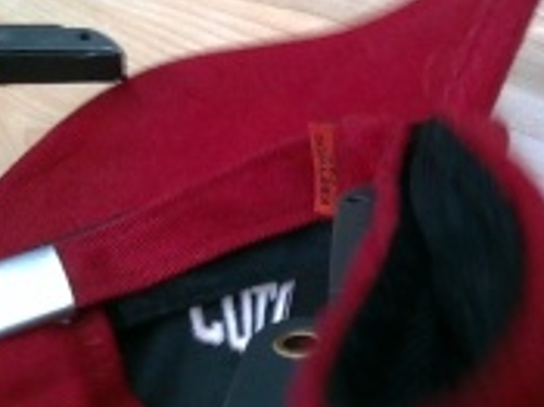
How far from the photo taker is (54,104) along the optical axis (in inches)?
14.49

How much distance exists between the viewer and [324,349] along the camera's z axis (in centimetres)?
7.9

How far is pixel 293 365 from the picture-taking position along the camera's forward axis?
0.254 feet

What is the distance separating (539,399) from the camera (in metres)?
0.066

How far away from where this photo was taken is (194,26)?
35.2 centimetres

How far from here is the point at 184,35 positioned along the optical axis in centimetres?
35.2

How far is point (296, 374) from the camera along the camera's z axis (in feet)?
0.248

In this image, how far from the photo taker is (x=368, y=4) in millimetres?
297
